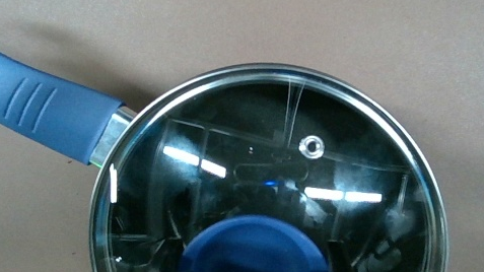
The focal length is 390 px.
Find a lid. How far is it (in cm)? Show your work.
Position in the image: (276, 141)
Opposite edges: (102, 166), (439, 196)
Span in pixels = √((439 − 102)² + (196 − 166)²) = 338 px
Real span ≈ 15.9 cm
Distance from the camera = focal length × real span ÷ span in pixels = 390 × 15.9 ÷ 338 = 18.3 cm
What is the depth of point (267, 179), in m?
0.188
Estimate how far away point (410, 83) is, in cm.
25.9
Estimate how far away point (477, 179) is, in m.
0.262
